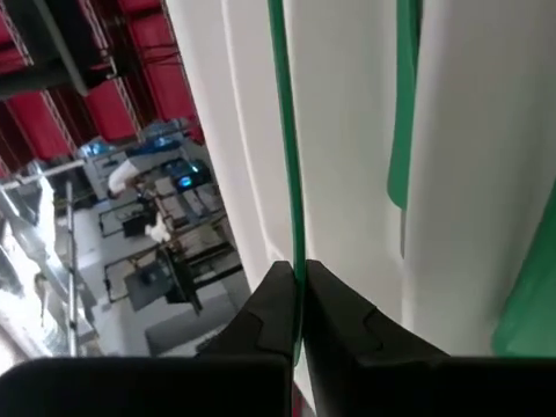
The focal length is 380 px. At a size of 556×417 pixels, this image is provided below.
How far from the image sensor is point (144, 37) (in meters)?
1.929

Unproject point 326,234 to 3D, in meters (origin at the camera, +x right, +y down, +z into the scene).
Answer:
(0.021, 0.011, 0.165)

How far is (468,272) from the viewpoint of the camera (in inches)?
4.19

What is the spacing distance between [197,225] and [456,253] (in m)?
4.841

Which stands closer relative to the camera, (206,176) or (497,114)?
(497,114)

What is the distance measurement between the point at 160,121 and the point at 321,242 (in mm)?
2240

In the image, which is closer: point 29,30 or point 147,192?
point 29,30

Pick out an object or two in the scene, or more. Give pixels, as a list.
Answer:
- slim green-handled utensil (286, 139)

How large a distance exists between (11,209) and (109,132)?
11.096ft

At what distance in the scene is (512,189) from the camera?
0.310ft

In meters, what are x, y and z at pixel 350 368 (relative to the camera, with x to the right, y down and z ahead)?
(0.012, 0.026, 0.061)

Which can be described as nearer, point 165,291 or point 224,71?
point 224,71

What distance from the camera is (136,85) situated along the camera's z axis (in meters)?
2.022

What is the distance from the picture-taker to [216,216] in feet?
15.755

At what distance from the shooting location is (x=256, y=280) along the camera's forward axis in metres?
0.309

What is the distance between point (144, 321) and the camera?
487.3cm

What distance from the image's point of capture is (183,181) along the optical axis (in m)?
5.378

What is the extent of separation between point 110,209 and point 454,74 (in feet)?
18.927
